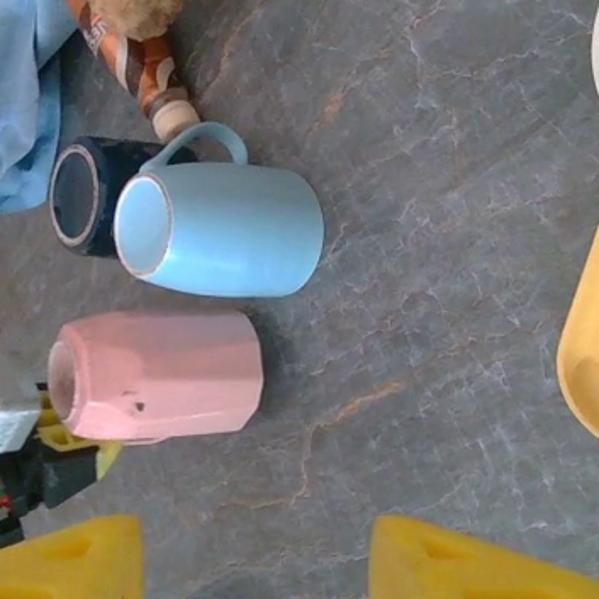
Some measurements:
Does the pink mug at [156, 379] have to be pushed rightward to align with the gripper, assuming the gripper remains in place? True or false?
True.
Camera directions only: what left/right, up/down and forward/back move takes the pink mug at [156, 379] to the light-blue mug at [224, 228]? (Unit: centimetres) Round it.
right 4 / up 8 / back 1
